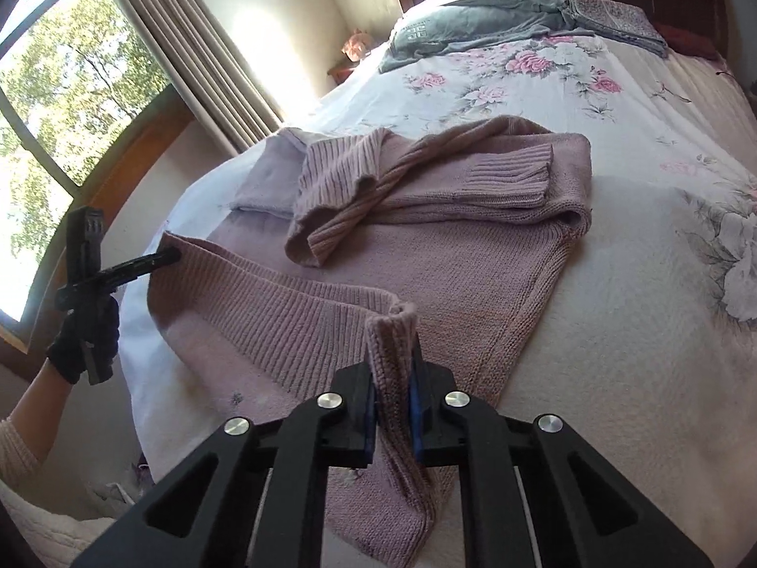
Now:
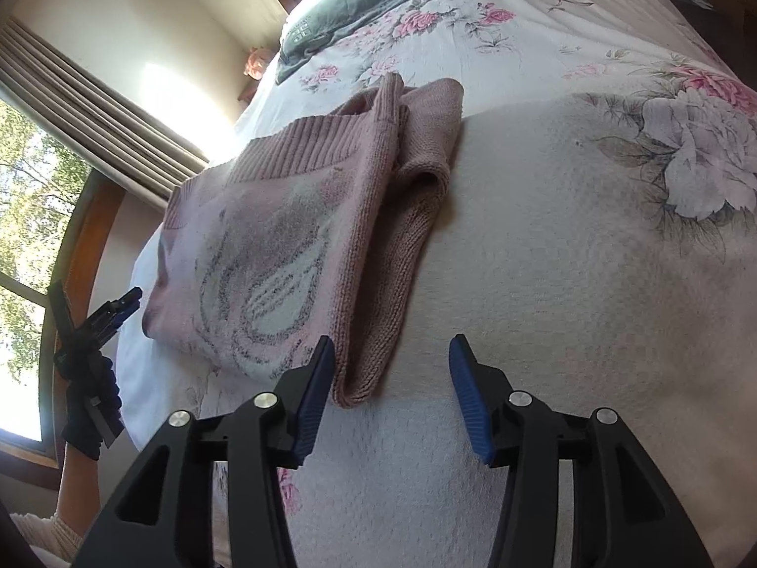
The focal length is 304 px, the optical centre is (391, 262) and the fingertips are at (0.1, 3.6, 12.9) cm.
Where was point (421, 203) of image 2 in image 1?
[564, 238]
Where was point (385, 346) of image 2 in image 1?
[517, 349]
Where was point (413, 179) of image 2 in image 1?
[558, 214]
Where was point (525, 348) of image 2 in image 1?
[628, 375]
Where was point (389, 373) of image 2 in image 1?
[514, 375]
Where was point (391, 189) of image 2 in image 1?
[541, 216]
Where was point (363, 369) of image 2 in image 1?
[493, 366]
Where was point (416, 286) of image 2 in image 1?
[550, 305]
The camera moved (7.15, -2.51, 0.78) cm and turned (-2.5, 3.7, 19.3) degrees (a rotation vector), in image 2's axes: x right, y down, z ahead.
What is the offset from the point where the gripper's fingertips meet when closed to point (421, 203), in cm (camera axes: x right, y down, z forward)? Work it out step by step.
Same point in image 1: (564, 238)
Lens distortion: too large to triangulate
Depth by eye ≈ 17.4 cm
Right of the camera = (x - centre x) × depth / focal length = (421 - 391) × 17.4 / 304 = 1.7 cm
Down from the camera = (y - centre y) × depth / focal length = (203 - 262) × 17.4 / 304 = -3.4 cm
From the fingertips = (right, down, depth) - fingertips = (1.7, -3.4, 17.4) - (0.1, 3.6, 12.9) = (1.6, -7.0, 4.5) cm
Between the fingers? no
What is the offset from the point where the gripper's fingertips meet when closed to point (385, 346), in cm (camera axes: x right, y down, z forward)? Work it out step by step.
Same point in image 1: (517, 349)
Lens distortion: too large to triangulate
Depth by eye ≈ 14.1 cm
Right of the camera = (x - centre x) × depth / focal length = (385 - 391) × 14.1 / 304 = -0.3 cm
Down from the camera = (y - centre y) × depth / focal length = (346 - 262) × 14.1 / 304 = 3.9 cm
From the fingertips = (right, down, depth) - fingertips = (-0.3, 3.9, 14.1) - (0.1, 3.6, 12.9) = (-0.4, 0.3, 1.2) cm
Between the fingers? maybe
